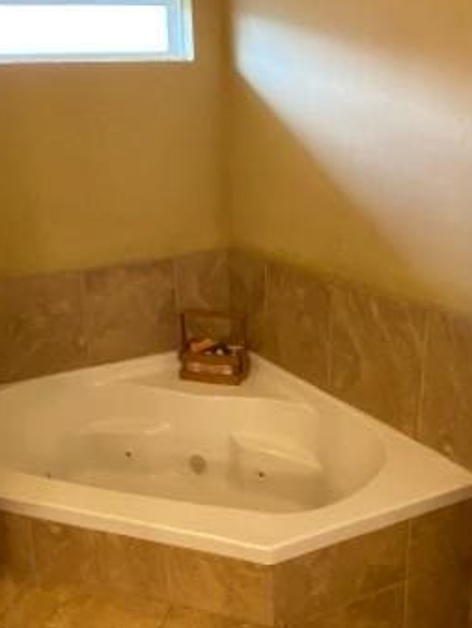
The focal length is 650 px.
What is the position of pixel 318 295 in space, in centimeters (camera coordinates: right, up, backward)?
(28, 6, -236)

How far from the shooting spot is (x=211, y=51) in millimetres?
2657

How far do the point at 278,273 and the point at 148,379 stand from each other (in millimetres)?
699

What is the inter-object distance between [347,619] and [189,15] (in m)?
2.22

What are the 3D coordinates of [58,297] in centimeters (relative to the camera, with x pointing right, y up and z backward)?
(-72, 6, -255)

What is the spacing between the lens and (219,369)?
2.65m

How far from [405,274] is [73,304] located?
4.23 feet

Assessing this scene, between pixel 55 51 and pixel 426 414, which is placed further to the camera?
pixel 55 51

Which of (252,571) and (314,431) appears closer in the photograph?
(252,571)

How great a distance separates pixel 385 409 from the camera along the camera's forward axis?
2150 mm

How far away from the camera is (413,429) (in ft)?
6.72

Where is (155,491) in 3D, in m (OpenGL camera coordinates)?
(-0.32, -0.70, -2.51)

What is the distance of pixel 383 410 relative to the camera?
2.16 m

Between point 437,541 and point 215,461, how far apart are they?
967mm

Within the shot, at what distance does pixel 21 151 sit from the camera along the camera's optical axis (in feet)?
7.85

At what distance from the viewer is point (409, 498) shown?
1776 millimetres

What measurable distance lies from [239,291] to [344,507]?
50.7 inches

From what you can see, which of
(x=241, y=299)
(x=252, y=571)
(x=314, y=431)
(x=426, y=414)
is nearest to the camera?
(x=252, y=571)

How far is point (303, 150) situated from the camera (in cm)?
235

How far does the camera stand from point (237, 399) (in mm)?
2547

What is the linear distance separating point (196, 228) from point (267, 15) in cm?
84

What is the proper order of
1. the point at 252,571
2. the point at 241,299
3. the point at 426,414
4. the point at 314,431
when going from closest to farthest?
the point at 252,571 → the point at 426,414 → the point at 314,431 → the point at 241,299
